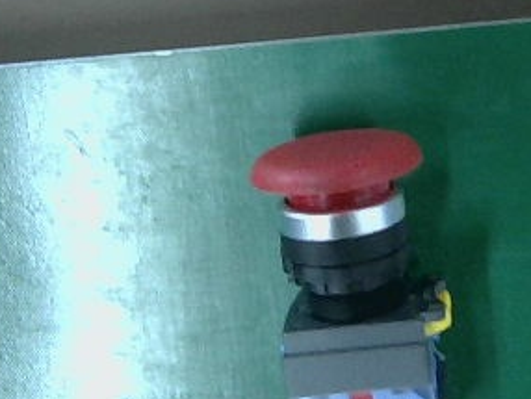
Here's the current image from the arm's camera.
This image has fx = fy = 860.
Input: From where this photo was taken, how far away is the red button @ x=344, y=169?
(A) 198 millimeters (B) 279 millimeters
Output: A
